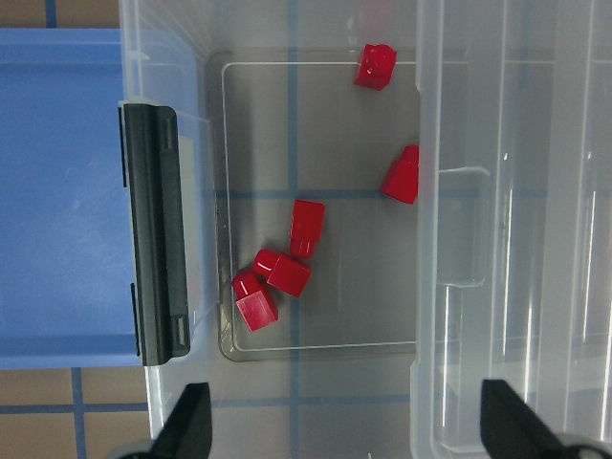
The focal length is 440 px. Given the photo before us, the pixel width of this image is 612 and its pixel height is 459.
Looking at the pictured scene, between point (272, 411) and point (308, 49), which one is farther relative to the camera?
point (272, 411)

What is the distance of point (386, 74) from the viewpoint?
437mm

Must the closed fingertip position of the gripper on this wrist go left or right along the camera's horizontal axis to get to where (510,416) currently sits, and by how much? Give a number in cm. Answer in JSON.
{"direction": "right", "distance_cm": 4.4}

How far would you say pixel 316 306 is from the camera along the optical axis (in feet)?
1.619

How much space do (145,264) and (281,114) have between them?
0.763 ft

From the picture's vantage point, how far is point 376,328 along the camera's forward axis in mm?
502

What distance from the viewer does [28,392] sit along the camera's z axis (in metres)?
0.486

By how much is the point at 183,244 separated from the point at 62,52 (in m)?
0.266

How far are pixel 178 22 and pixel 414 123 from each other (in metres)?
0.253

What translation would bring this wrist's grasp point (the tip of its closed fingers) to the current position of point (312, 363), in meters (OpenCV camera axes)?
(-0.008, 0.093, 0.342)

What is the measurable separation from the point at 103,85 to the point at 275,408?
394 mm

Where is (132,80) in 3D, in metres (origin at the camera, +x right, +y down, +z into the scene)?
(-0.116, -0.099, 0.291)

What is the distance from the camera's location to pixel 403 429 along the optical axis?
523 mm

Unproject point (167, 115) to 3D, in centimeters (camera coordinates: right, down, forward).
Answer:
(-9.4, -7.8, 29.8)

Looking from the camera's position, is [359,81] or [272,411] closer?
[359,81]

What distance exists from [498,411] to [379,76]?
37.1 cm

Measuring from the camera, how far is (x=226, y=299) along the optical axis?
1.590ft

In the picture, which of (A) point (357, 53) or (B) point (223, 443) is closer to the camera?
(A) point (357, 53)

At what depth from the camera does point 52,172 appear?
1.495ft

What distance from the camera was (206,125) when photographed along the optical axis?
1.487 feet

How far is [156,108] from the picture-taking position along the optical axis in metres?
0.293

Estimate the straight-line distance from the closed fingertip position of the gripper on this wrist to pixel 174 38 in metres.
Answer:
0.315

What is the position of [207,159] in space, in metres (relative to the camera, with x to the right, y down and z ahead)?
(-0.103, -0.074, 0.456)

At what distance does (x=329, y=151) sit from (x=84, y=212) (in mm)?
265

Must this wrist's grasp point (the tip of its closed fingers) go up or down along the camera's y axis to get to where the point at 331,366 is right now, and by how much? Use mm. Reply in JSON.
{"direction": "down", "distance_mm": 97}
